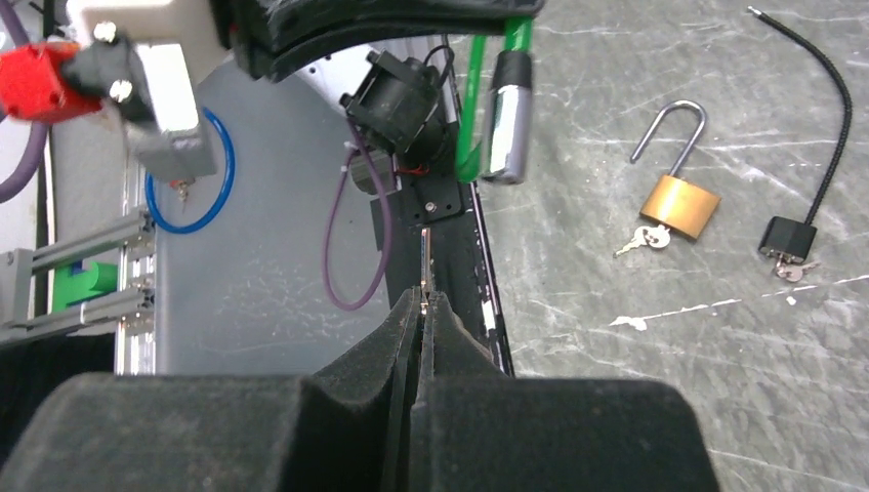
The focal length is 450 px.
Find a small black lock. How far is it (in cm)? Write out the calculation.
Pixel: (788, 236)
Opposite edges: (780, 258), (794, 221)
Size in pixels = sqrt((794 - 780)**2 + (258 - 221)**2) = 40 px
Real size ~ 3.4 cm
Distance from the camera = focal length * real size / size in pixels = 450 * 3.4 / 40 = 38.2 cm
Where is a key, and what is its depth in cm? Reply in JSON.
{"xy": [640, 233], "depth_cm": 44.0}
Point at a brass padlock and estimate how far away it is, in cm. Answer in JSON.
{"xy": [679, 204], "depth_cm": 41.6}
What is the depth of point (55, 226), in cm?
209.8
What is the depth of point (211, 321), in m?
0.609
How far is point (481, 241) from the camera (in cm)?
49.6
